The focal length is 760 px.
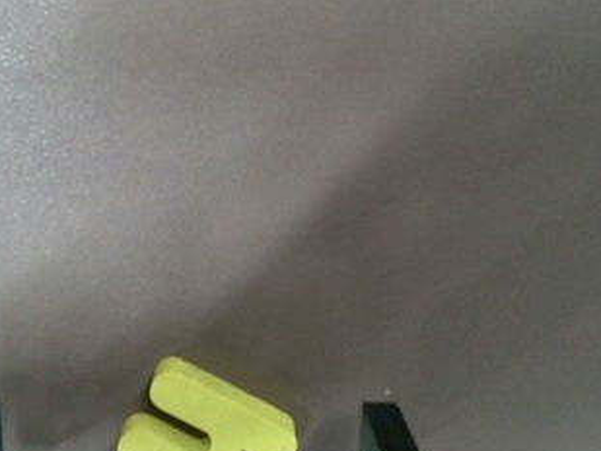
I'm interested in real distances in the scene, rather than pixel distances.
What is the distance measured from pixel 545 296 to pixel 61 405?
107 mm

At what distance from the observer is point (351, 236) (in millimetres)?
161

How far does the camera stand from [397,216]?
161mm

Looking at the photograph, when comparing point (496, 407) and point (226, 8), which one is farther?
point (496, 407)

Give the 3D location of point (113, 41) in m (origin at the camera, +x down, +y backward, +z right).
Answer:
(-0.037, -0.147, -0.038)

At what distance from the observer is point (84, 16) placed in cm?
14.6

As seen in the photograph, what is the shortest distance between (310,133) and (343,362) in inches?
1.99

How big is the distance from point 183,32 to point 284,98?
0.081 ft

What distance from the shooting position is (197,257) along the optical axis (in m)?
0.16

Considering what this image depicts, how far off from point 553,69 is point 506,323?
55mm

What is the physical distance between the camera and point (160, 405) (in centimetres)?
15.7

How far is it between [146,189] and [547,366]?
0.311ft

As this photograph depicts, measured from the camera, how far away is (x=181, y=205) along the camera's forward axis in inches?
6.14

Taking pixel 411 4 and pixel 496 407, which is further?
pixel 496 407

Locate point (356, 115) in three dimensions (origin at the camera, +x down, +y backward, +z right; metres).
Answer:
(-0.023, -0.155, 0.011)

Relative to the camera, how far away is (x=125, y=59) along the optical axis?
0.486ft

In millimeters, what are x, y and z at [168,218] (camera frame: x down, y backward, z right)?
(-2, -156, -28)

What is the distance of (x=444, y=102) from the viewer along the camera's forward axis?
156 mm

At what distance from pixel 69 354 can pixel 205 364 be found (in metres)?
0.03

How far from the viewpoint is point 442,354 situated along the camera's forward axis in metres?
0.17
